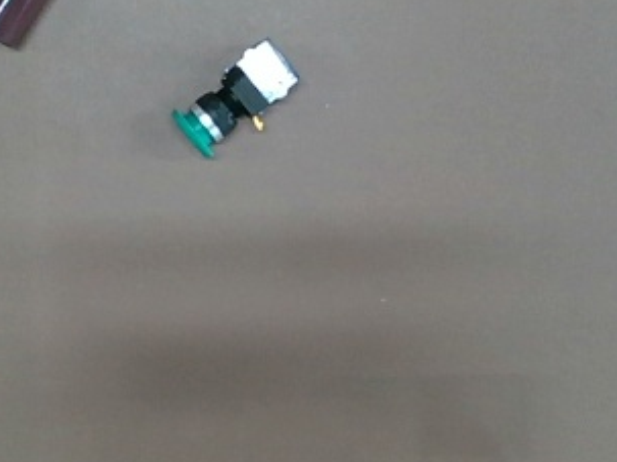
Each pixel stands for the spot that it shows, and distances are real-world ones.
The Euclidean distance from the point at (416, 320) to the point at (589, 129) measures 16.8cm.
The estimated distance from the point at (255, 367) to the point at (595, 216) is 24.8cm.
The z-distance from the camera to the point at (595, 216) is 54.9cm.
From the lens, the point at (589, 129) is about 53.9cm away.
